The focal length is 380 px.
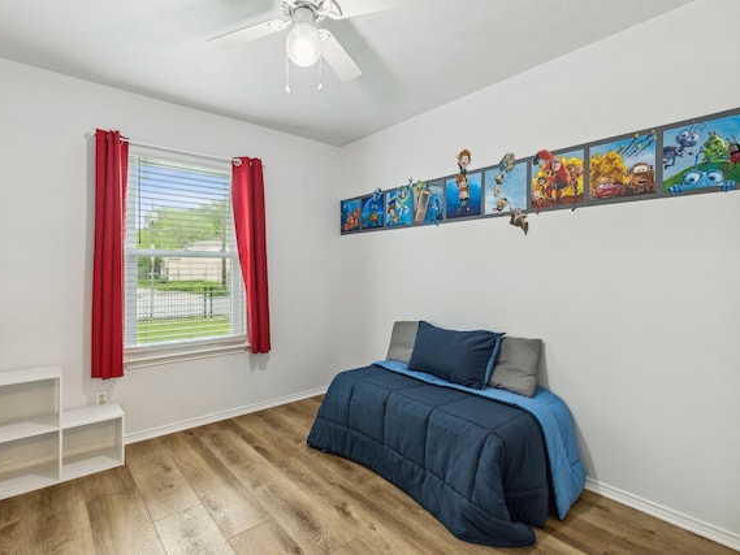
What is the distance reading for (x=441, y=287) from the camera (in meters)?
3.09

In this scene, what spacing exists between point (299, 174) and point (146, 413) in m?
2.47

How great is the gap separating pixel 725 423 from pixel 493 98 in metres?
2.31

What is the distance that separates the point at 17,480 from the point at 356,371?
219cm

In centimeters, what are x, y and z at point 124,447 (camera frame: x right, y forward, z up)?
(-169, 256, -117)

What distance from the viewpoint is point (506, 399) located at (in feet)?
7.22

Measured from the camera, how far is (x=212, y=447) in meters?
2.74

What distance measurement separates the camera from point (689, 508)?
1937mm

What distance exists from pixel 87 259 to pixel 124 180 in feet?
2.01

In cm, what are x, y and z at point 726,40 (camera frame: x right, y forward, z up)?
(168, 184, 112)

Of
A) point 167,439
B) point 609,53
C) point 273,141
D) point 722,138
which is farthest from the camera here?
point 273,141

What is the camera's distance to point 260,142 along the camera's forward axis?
347 cm

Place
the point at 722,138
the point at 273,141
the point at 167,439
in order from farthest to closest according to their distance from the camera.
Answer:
the point at 273,141
the point at 167,439
the point at 722,138

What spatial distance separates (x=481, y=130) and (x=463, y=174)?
331mm

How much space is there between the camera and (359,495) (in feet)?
7.14

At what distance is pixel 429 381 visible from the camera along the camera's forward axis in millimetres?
2573

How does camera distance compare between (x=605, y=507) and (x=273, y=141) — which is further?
(x=273, y=141)

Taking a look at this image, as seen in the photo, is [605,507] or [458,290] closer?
[605,507]

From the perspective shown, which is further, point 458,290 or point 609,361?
point 458,290

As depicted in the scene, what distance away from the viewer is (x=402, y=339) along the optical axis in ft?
10.3

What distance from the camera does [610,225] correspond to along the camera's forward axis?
2.19m

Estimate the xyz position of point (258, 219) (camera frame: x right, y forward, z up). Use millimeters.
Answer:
(-987, 3320, 515)

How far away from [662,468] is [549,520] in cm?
66
